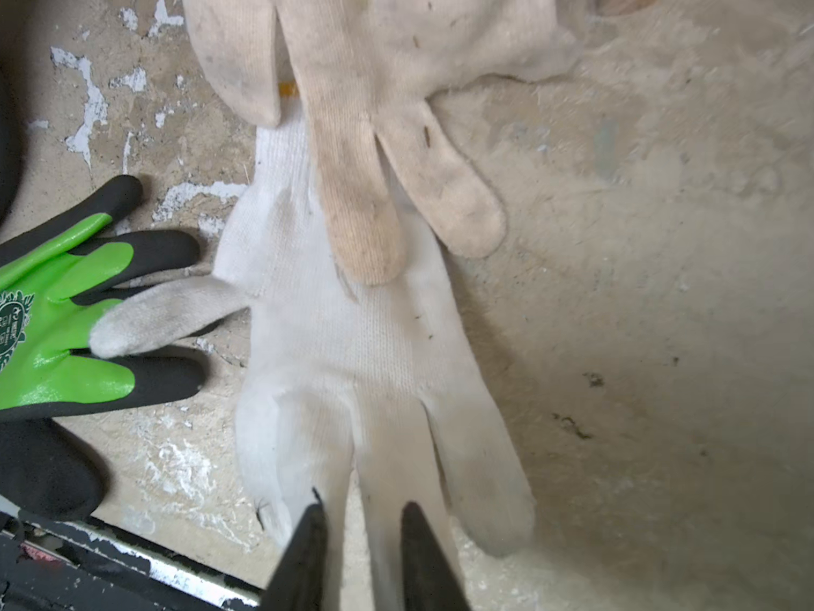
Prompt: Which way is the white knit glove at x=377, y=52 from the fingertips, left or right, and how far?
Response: 6 millimetres to the right.

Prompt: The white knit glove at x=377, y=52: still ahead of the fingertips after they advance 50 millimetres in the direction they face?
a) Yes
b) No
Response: a) Yes

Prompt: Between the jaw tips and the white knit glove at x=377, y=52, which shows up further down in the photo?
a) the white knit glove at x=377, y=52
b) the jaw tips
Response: b) the jaw tips

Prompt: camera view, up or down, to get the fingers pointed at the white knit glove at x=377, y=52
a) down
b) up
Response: b) up

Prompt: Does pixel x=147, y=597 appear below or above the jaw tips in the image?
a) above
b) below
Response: b) below

